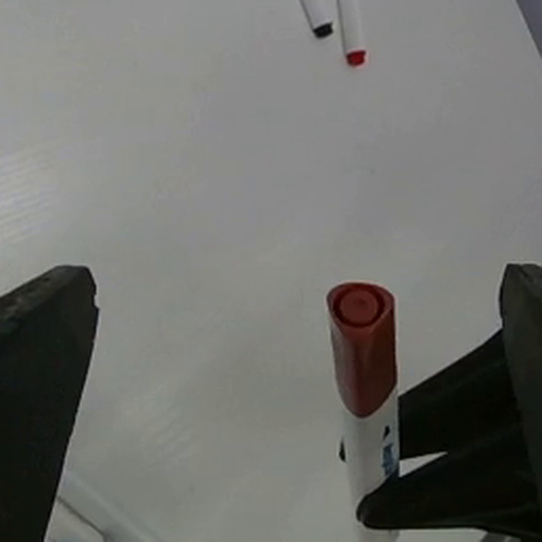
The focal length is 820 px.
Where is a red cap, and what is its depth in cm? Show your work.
Location: (360, 310)
Opposite edges: (333, 351), (393, 349)
Span in the image = √((393 - 333)² + (351 - 349)²) = 60 px
True span ≈ 1.1 cm
Distance from the camera = focal length × true span / span in the image = 820 × 1.1 / 60 = 15.0 cm
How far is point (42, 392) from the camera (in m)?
0.12
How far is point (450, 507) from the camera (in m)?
0.18
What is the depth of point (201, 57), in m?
0.46
